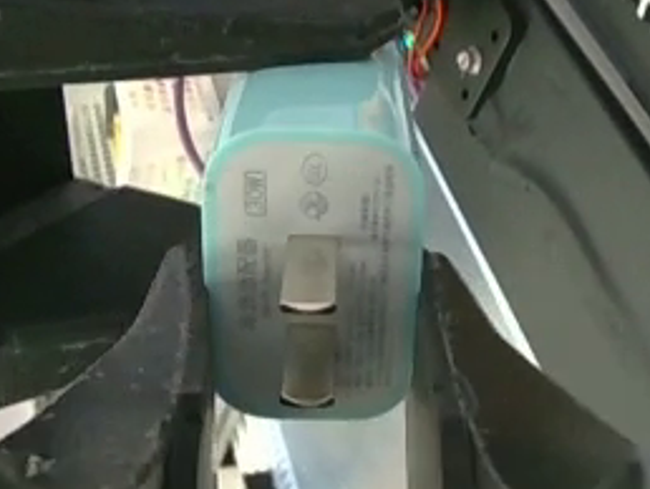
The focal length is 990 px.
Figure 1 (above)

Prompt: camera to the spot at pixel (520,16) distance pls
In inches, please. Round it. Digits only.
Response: 19

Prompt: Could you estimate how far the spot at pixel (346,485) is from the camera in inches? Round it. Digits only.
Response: 28

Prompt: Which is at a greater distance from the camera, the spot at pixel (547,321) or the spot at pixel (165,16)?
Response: spot at pixel (547,321)

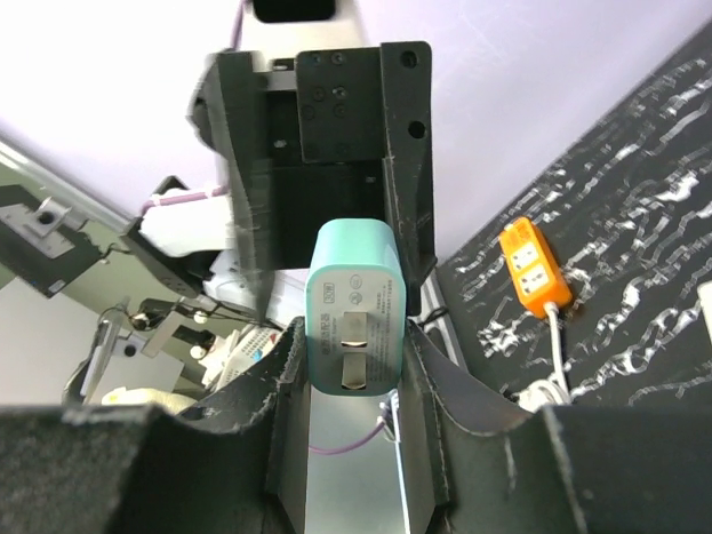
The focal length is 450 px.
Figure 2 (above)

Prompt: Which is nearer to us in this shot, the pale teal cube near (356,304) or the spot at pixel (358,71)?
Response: pale teal cube near (356,304)

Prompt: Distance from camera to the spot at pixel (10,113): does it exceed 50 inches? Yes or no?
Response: No

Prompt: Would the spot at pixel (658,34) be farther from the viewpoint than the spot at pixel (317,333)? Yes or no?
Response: Yes

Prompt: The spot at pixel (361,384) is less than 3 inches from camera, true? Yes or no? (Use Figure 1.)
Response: No

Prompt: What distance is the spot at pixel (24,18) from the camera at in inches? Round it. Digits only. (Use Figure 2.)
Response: 26

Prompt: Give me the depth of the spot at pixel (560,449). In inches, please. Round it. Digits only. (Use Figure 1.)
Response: 3

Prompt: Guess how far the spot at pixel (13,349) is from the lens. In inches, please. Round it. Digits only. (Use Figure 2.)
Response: 85

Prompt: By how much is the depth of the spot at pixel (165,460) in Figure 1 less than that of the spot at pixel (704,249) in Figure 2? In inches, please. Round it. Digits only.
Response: 14

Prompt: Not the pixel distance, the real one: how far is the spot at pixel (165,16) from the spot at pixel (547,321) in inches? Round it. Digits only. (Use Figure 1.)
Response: 15

